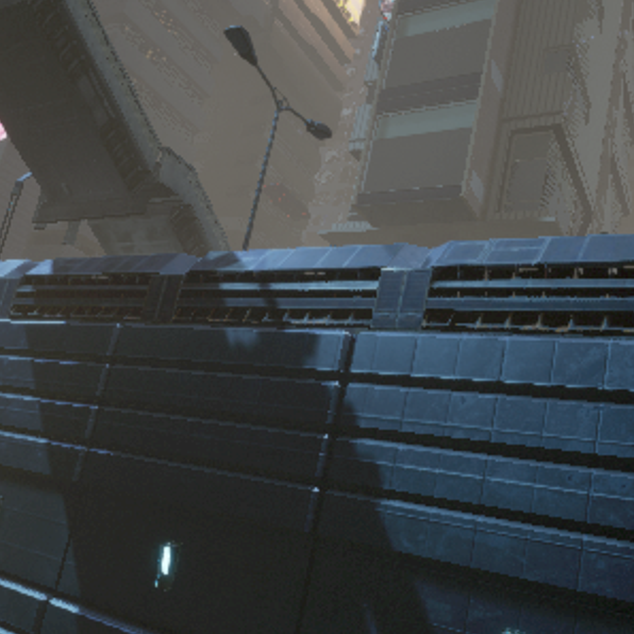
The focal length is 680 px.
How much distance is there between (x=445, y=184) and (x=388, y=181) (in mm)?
3171

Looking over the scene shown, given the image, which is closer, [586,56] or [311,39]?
[586,56]

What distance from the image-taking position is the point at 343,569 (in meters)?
10.7

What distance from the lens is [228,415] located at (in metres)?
12.9

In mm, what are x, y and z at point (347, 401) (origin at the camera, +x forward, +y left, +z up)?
(11613, -540, -1501)

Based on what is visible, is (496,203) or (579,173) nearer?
(496,203)

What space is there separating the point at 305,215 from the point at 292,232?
9.39 metres

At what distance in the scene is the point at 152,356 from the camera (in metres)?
14.5

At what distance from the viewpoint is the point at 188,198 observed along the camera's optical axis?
944 inches

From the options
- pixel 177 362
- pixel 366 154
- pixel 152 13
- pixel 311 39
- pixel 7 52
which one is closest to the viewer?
pixel 177 362

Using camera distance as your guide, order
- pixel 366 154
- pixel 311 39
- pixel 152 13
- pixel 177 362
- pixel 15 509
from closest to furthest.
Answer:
1. pixel 177 362
2. pixel 15 509
3. pixel 366 154
4. pixel 152 13
5. pixel 311 39

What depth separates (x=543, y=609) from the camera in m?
9.00

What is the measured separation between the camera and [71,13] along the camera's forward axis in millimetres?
19528

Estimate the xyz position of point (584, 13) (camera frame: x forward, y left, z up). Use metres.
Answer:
(37.00, -13.91, 15.46)

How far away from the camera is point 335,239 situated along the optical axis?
3909 cm

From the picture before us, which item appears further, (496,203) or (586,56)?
(586,56)

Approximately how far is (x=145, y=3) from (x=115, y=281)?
1547 inches

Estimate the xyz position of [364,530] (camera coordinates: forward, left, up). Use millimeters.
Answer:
(10571, -772, -3464)

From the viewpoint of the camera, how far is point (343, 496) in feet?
36.0

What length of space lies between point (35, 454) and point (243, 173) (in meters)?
47.6

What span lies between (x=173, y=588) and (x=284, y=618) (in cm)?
254

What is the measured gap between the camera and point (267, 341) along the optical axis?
13.0 metres

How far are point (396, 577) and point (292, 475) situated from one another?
2.57 metres
